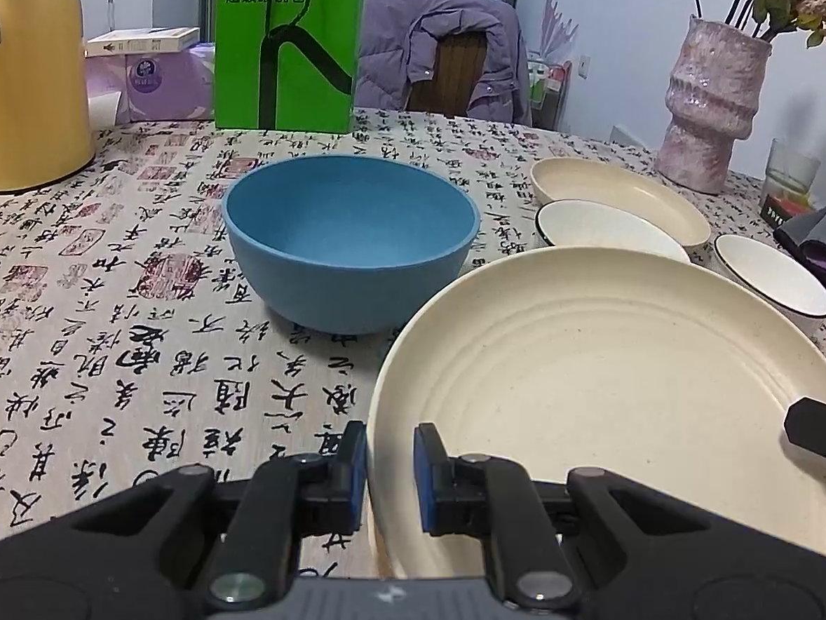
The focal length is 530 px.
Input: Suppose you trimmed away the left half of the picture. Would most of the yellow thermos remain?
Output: no
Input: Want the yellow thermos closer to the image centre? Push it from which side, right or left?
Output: left
